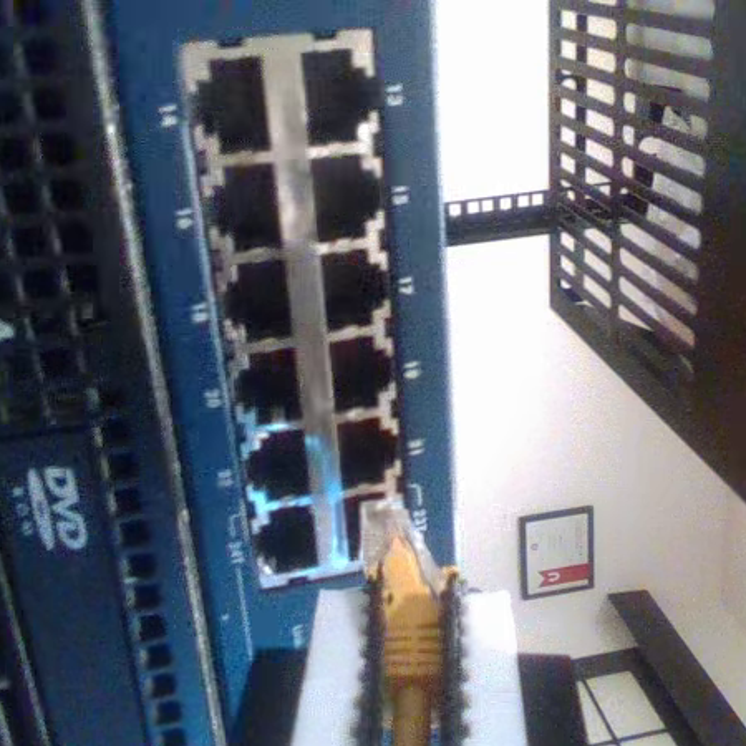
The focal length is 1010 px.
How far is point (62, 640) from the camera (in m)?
0.154
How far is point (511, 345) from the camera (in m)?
3.216
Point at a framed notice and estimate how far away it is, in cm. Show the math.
Location: (556, 539)
Edges: (521, 554), (593, 551)
Size in pixels = √((593 − 521)² + (554 − 551)²) = 72 px
True size ≈ 28.6 cm
Distance = focal length × true size ÷ size in pixels = 1010 × 28.6 ÷ 72 = 401.2 cm
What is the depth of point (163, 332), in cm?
14.9
